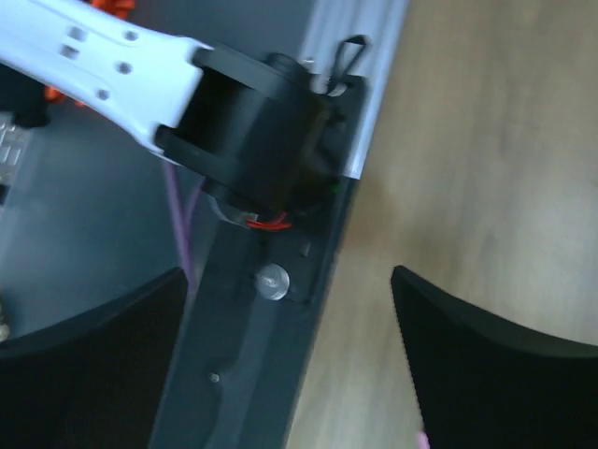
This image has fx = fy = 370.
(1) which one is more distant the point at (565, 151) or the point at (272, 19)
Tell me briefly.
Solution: That would be the point at (272, 19).
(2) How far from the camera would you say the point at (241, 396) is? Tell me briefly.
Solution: That's 30.9 cm.
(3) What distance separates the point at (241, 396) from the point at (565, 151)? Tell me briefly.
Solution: They're about 30.6 cm apart.
